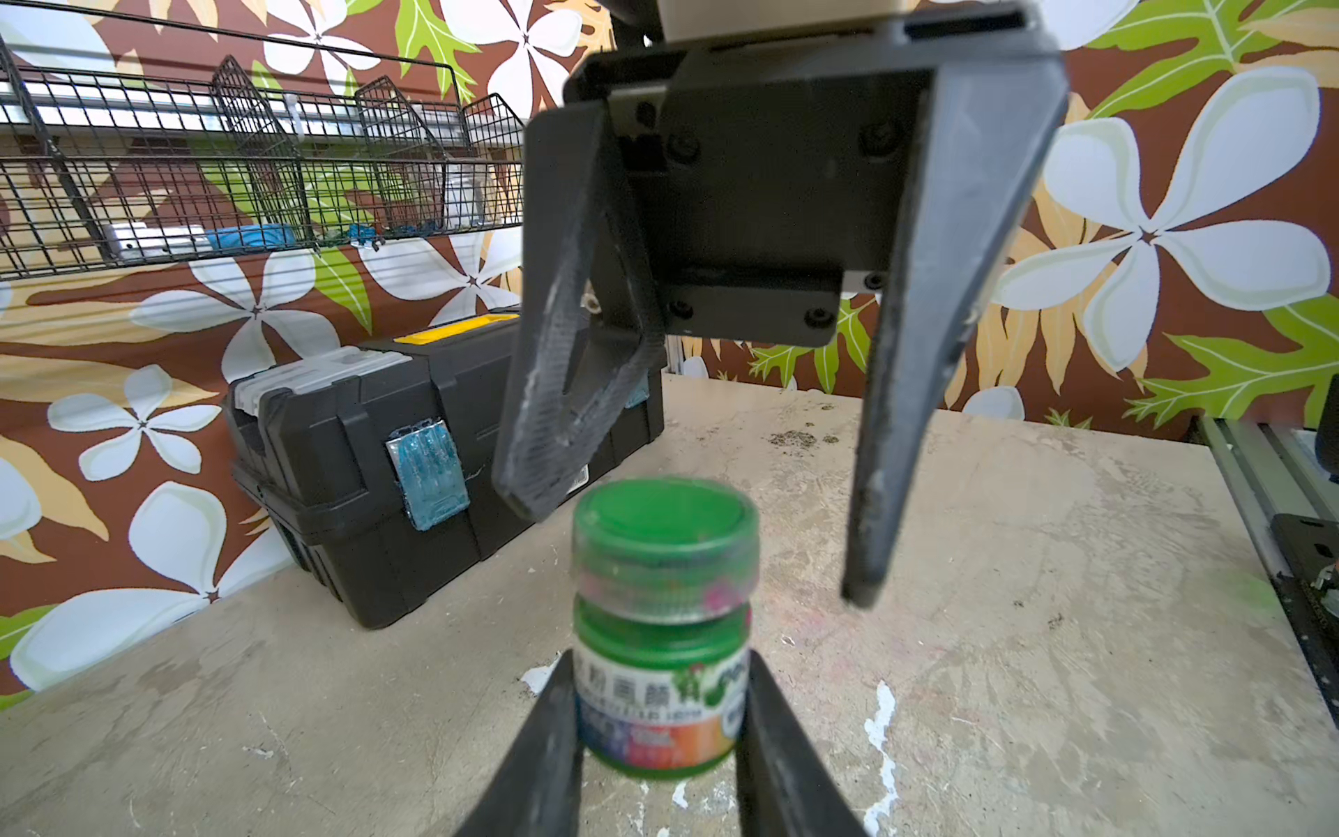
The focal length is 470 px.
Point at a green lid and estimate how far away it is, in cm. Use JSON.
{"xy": [676, 573], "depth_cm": 6.8}
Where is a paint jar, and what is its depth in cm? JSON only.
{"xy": [639, 713], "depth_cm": 7.2}
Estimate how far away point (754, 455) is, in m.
0.564
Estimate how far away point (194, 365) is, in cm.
43.3
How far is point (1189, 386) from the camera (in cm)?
52.7
